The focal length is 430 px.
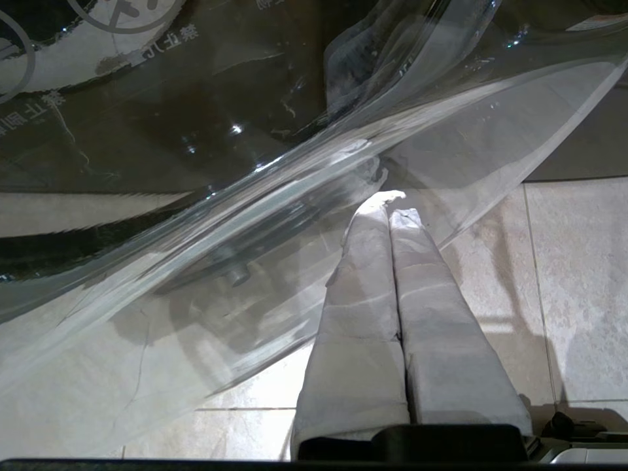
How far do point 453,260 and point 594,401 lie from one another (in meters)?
0.316

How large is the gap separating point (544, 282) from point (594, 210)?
0.177 meters

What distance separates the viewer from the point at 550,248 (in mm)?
721

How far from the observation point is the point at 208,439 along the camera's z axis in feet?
2.179

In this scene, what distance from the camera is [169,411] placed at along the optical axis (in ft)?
2.227

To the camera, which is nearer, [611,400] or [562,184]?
[611,400]

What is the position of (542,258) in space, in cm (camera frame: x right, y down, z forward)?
(40.3, 4.1, 71.6)

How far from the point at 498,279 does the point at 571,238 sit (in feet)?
0.526

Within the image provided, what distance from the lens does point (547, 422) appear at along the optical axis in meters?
0.633

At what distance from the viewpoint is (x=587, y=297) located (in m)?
0.691

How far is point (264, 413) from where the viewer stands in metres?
0.669

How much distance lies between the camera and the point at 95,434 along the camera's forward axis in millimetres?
674

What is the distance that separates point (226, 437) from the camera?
663mm

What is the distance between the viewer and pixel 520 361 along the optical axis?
665 millimetres

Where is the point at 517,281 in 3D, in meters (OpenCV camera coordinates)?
(0.353, 0.079, 0.706)

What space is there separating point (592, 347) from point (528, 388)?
133 millimetres

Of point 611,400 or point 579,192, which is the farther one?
point 579,192

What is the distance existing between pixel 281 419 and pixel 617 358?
1.828ft

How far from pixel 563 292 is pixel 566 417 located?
201mm

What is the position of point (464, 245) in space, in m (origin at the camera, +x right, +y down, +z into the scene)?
(0.266, 0.018, 0.732)
